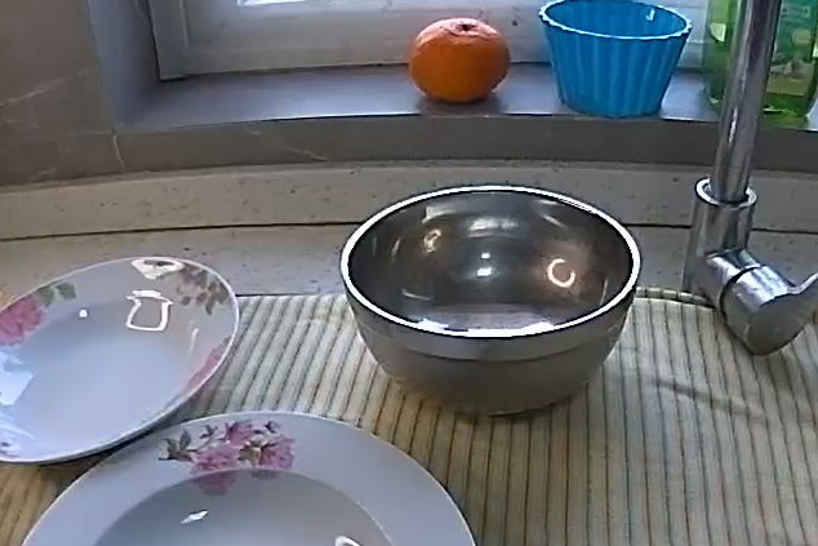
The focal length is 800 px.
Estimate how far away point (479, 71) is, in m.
0.553
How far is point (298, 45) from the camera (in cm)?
63.6
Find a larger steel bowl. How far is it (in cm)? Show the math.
Position in the image: (492, 300)
Endpoints: (343, 280), (627, 315)
Span in pixels = sqrt((627 - 343)**2 + (315 - 280)**2) = 286 px
Physical span ~ 13.9 cm
Depth = focal length * physical span / span in pixels = 800 * 13.9 / 286 = 38.9 cm
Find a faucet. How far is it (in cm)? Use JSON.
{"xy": [742, 47], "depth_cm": 37.8}
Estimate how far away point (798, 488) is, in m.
0.368
